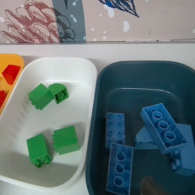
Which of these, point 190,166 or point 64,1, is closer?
point 190,166

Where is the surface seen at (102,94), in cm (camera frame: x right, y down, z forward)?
(0.7, -0.5, 33.1)

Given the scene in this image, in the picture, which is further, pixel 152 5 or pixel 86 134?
pixel 152 5

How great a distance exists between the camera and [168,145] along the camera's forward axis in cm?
25.4

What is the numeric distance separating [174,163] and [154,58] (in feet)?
0.774

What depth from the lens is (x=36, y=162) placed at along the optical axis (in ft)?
0.835

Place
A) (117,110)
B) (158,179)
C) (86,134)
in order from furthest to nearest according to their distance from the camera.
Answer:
(117,110), (158,179), (86,134)

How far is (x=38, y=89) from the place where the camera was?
33.6 cm

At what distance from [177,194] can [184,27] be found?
14.55 inches

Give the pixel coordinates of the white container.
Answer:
(90, 91)

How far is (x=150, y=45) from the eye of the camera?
452 mm

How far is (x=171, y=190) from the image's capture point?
26.4 centimetres

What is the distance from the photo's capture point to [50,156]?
0.268 m

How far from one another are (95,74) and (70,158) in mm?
152

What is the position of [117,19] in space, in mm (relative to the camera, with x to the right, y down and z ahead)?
(50, -198, 456)

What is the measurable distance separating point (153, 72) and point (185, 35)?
0.693ft

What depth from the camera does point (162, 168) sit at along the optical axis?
0.280 m

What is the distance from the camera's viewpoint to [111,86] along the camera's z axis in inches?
13.90
